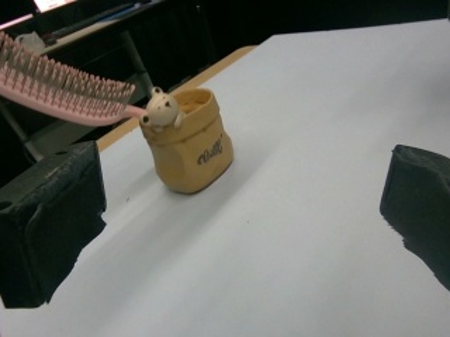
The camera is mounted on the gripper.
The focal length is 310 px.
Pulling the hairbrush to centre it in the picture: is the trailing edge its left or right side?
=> left
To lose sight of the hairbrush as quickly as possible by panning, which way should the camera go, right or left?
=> right
